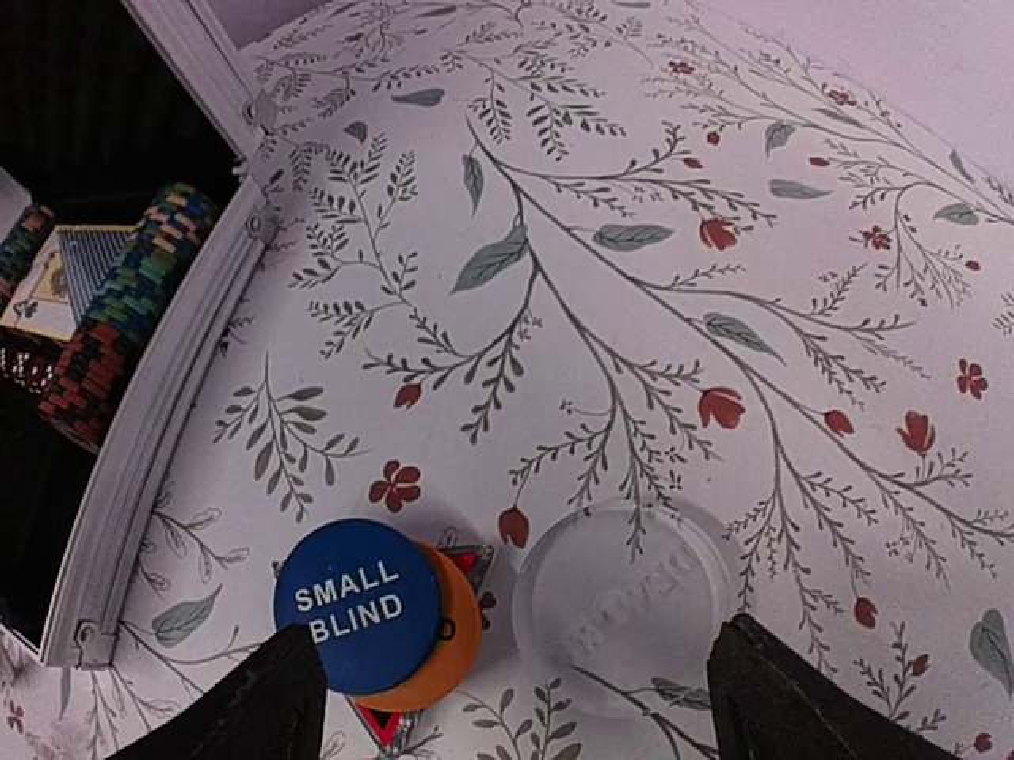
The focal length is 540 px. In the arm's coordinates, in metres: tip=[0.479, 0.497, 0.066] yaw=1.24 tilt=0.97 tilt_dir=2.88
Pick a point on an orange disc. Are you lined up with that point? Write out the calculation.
Orange disc: at (441, 673)
Spot straight below the gripper: (535, 654)
Offset right in the image ~ -0.025 m
Offset up in the image ~ -0.005 m
Image right, in the arm's axes = (cos(yaw), sin(yaw)) = (cos(1.24), sin(1.24)) = (0.325, 0.946)
Image up, in the arm's axes = (-sin(yaw), cos(yaw)) = (-0.946, 0.325)
Move = offset right * image right + offset up * image up = -0.025 * (0.325, 0.946) + (-0.005) * (-0.946, 0.325) = (-0.003, -0.025) m
Goal = tip + move = (0.479, 0.497) + (-0.003, -0.025) = (0.476, 0.472) m
Distance to move = sqrt((-0.003)**2 + (-0.025)**2) = 0.025 m
Lined up (within 0.02 m)? 0.025 >= 0.02, so no
